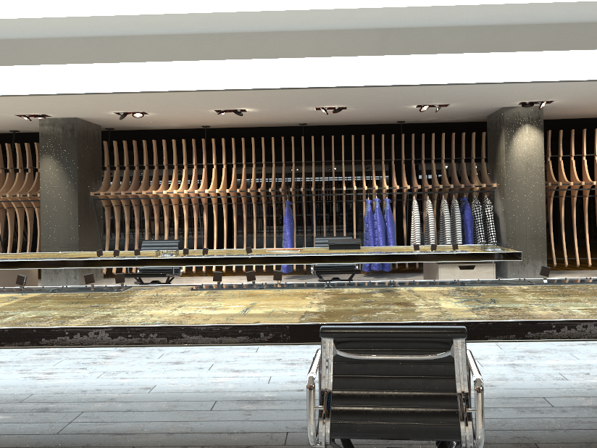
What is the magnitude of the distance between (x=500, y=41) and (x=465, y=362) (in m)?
4.05

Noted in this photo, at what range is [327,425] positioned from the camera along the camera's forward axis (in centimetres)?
220

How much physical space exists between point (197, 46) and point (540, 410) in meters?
3.92

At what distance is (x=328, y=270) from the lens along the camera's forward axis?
7.46m

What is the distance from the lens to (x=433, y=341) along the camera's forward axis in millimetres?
2113

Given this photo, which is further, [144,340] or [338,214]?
[338,214]

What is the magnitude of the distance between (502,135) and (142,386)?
768 centimetres

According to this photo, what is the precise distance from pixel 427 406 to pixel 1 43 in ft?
16.8

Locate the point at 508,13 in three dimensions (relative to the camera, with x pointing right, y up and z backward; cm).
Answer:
(169, 170, -507)

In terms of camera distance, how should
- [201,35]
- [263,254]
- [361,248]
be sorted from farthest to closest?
[361,248] > [263,254] > [201,35]

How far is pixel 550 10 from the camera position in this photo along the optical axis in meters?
5.01

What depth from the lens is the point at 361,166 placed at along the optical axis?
60.6 ft

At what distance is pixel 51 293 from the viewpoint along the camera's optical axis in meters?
4.01

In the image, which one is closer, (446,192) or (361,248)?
(361,248)

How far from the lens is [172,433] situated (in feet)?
12.0

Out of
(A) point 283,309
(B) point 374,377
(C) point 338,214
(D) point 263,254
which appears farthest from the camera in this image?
(C) point 338,214

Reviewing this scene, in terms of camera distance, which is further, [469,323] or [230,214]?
[230,214]

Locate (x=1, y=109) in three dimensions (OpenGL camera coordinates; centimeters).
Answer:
(-446, 172, -968)

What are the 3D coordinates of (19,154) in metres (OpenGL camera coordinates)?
(-5.19, 1.31, -12.06)

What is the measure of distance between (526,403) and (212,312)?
213 centimetres

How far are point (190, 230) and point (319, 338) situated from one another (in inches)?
644

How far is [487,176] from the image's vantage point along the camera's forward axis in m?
11.4

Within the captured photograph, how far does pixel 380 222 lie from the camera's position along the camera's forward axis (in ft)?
35.1
